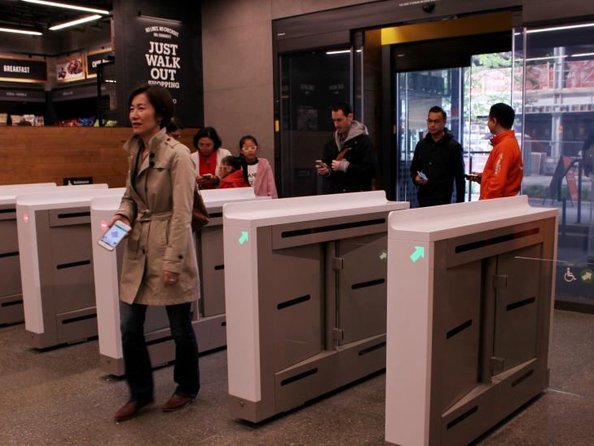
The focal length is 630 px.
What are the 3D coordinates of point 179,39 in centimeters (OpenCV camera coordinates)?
(-138, -215, 742)

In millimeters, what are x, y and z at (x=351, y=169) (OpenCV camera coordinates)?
(403, -397, 4643)

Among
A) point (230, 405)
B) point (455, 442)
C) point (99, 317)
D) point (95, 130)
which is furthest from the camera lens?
point (95, 130)

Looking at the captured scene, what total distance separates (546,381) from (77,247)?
2.98 m

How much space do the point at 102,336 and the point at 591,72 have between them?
13.5 ft

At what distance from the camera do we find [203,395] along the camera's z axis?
3.30 m

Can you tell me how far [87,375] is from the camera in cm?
366

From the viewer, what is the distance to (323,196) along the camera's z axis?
3.37m

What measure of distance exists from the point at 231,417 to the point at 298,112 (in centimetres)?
469

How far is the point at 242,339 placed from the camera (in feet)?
9.52

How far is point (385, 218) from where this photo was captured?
3.49 meters

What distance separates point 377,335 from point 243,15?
4884 mm

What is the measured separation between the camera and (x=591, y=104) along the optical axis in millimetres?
4925

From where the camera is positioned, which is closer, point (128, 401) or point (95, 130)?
point (128, 401)

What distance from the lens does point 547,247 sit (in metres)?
3.12

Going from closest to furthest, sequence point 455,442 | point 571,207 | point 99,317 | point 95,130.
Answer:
point 455,442, point 99,317, point 571,207, point 95,130

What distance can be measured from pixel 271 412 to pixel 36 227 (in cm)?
199

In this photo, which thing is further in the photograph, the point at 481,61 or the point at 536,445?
the point at 481,61

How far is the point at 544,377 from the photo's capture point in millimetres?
3137

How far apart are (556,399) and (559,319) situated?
0.47 metres

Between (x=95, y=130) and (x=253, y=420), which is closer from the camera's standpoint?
(x=253, y=420)

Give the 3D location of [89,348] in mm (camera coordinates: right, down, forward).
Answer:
(-1374, 830, 4186)

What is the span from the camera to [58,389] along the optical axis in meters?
3.45
